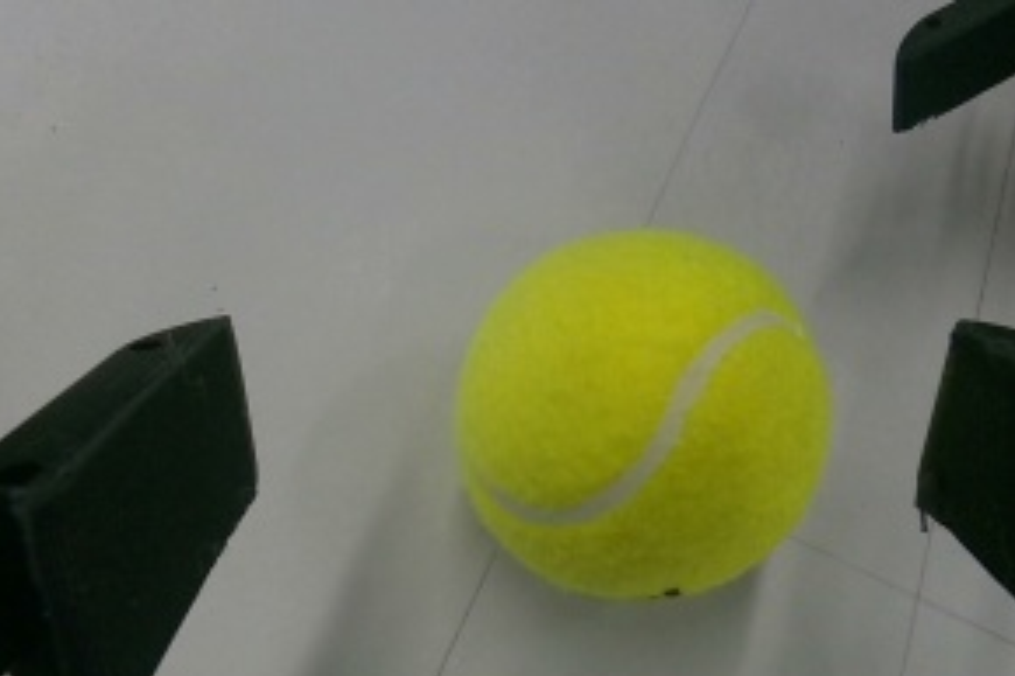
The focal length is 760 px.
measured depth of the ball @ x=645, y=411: 11 cm
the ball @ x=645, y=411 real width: 6 cm
